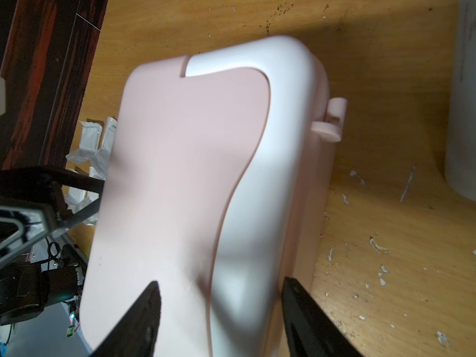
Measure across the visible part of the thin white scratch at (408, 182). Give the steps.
Physical size: about 3.2 cm
Edges: (401, 201), (415, 165)
Apparent size = sqrt((415 - 401)^2 + (201 - 165)^2) = 39 px
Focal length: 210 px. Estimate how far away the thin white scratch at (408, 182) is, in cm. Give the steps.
Depth = focal length * physical size / apparent size = 210 * 3.2 / 39 = 17.2 cm
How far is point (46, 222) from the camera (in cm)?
12.6
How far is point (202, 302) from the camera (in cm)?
9.7
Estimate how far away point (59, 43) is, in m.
0.576
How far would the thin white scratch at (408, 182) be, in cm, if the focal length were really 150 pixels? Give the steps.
Depth = focal length * physical size / apparent size = 150 * 3.2 / 39 = 12.3 cm
